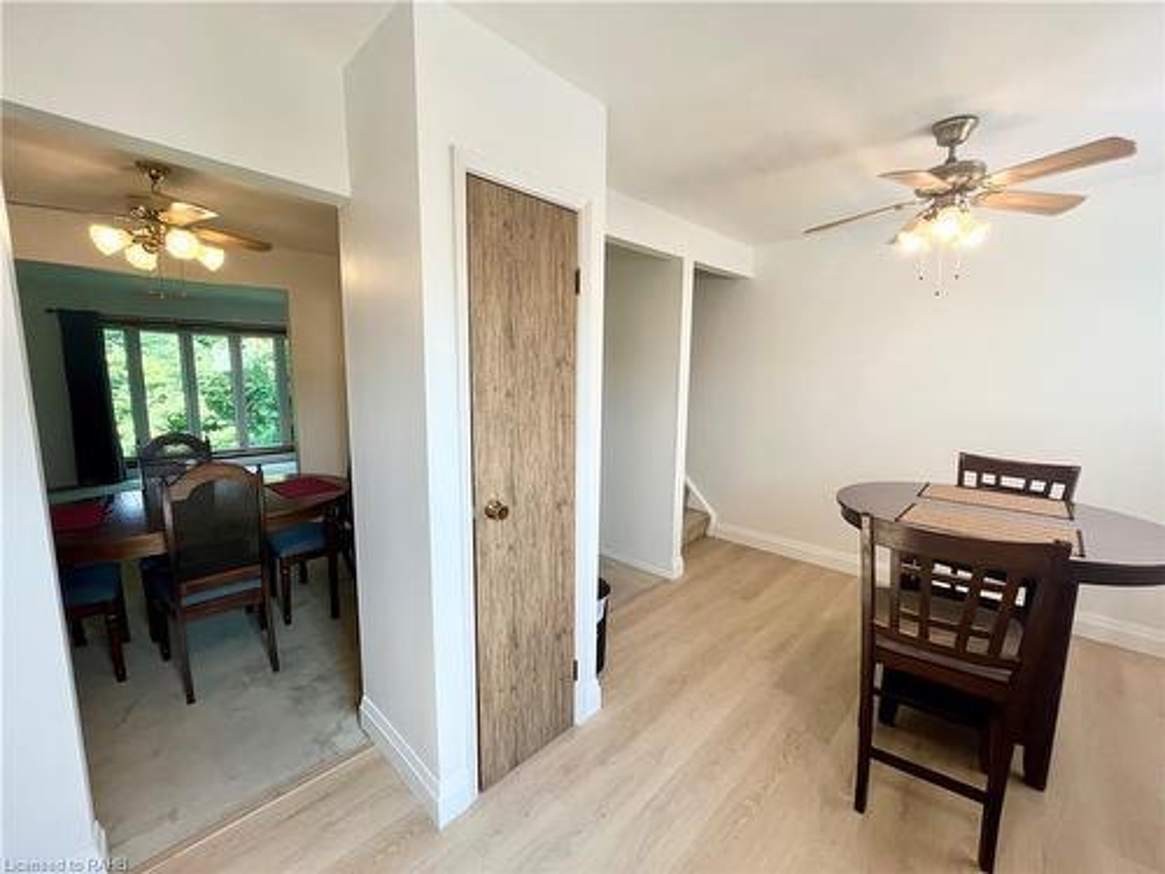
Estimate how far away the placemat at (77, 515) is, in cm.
234.6
